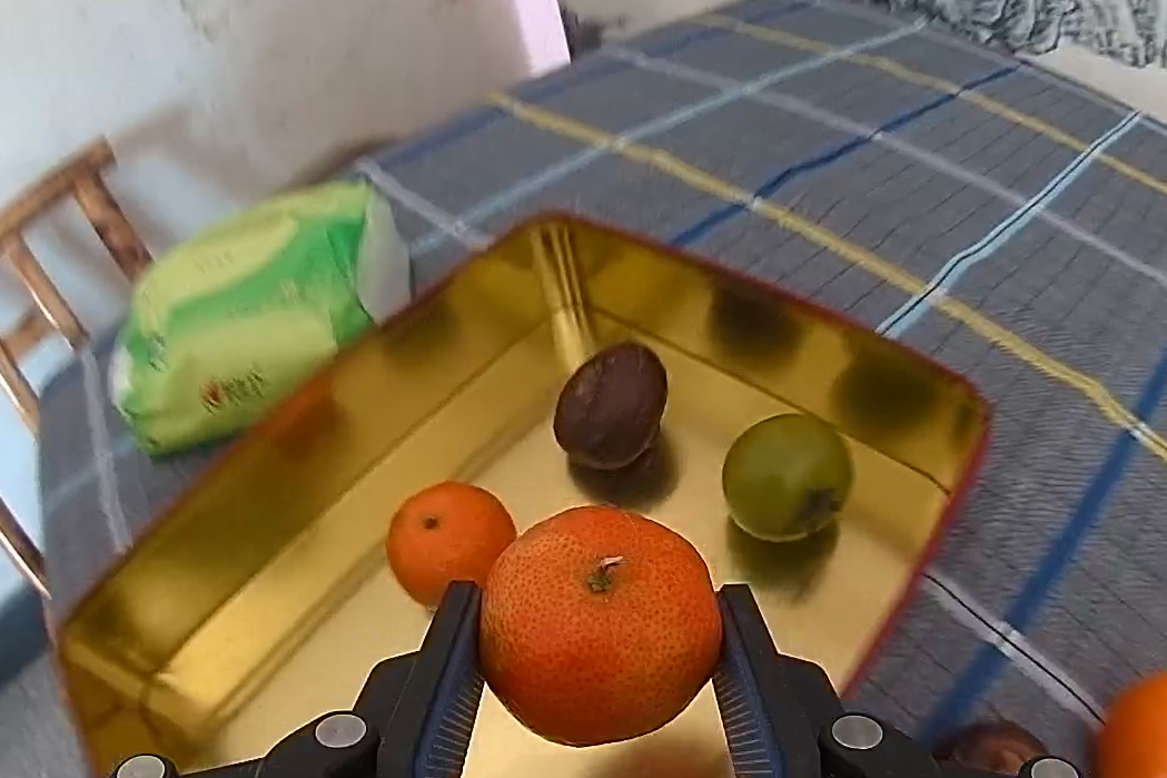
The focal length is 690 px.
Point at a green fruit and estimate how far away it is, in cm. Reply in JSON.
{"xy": [783, 475], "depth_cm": 17.7}
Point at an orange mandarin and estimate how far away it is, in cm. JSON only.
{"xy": [600, 637], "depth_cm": 9.9}
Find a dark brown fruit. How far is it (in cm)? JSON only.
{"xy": [609, 390], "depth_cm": 20.9}
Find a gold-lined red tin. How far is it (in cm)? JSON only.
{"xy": [235, 491], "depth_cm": 19.7}
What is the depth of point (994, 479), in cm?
19.9
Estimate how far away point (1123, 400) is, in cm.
20.8
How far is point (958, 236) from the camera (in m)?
0.283
